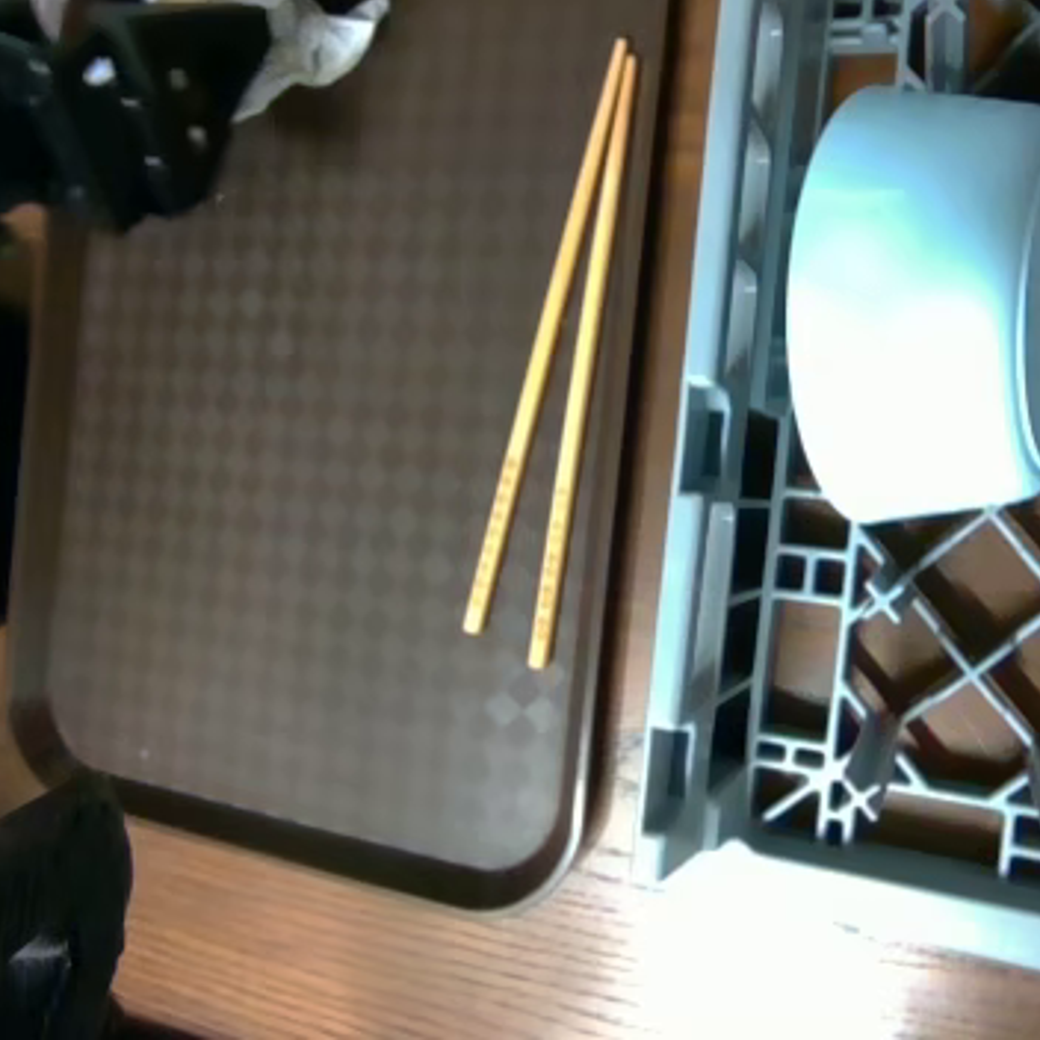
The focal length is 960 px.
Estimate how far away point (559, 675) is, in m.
0.379
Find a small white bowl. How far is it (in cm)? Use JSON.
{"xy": [943, 252], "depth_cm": 20.8}
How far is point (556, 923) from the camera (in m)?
0.382
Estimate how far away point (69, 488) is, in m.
0.461
